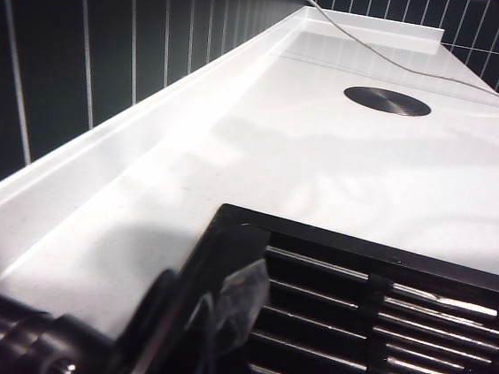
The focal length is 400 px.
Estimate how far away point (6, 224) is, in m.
0.26
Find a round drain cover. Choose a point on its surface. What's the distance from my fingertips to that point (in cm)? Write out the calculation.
Where the fingertips would meet: at (212, 323), depth ~ 9.5 cm
Round drain cover: at (384, 100), depth ~ 79.0 cm
Ahead = object depth - fingertip depth = 79.0 - 9.5 = 69.5 cm
Right of the fingertips ~ 26.9 cm
Down from the fingertips ~ -16.1 cm
Distance = sqrt(ahead**2 + right**2 + down**2) = sqrt(69.5**2 + 26.9**2 + (-16.1)**2) = 76.2 cm
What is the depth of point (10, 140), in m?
0.26
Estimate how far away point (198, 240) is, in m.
0.32
